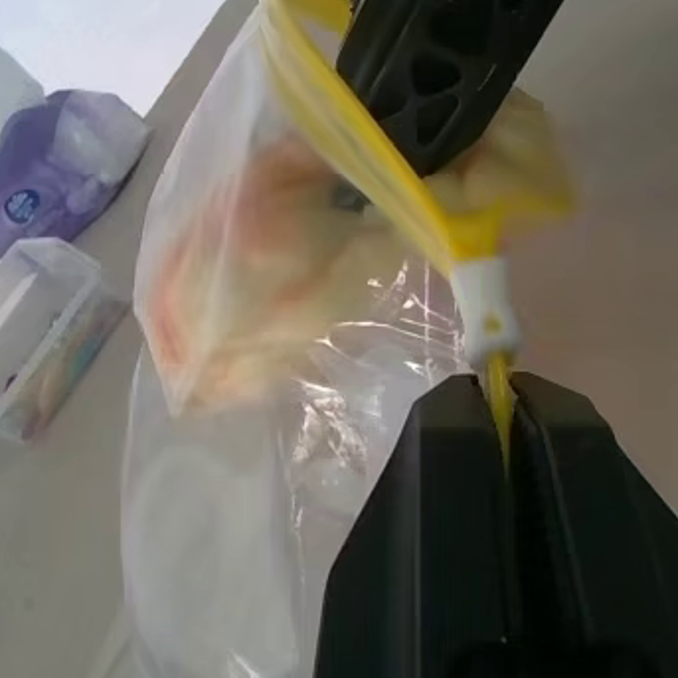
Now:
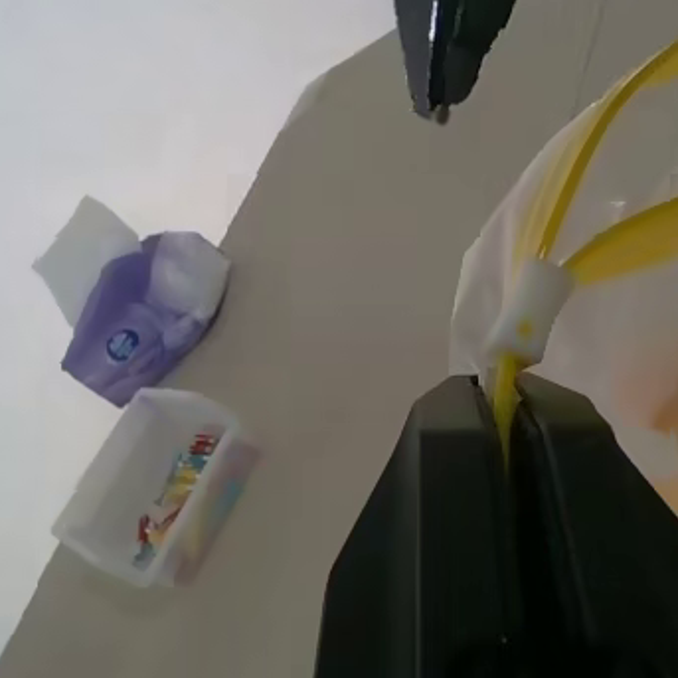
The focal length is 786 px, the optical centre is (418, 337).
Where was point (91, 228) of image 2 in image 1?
out of view
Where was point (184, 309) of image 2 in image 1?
[89, 171]
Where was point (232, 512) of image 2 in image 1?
[88, 369]
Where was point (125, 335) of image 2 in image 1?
[26, 195]
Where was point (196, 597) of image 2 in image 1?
[37, 453]
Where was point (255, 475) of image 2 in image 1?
[116, 330]
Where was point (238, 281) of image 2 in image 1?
[152, 149]
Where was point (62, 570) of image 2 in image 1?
out of view
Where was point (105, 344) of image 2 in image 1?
[4, 204]
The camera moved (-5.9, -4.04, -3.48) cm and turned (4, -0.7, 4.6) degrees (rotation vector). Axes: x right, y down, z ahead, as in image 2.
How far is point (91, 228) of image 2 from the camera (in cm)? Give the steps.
In image 1: out of view, so can't triangulate
Depth by eye ~ 62.4 cm
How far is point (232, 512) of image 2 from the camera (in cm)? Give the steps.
In image 1: (88, 369)
Lens distortion: small
Without the rotation = (88, 369) rotated by (-4, 0.7, -4.6) degrees = (103, 450)
Shift in x = 103 - 232 = -129 px
Pixels from centre = 103 - 418 = -315 px
Depth = (focal length * move right - pixels from centre * move ahead) / shift = (786 * (-5.9) - (-315) * (-3.48)) / (-129) = (-4637.4 - 1096.2) / (-129) = -5733.6 / (-129) = 44.4 cm
